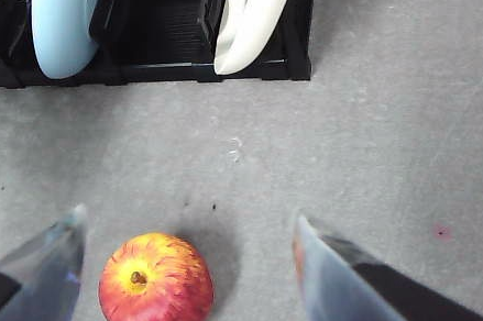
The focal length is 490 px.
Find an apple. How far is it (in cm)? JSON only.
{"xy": [156, 289], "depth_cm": 30.6}
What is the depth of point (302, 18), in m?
0.390
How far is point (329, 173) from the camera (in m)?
0.368
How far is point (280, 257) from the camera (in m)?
0.353
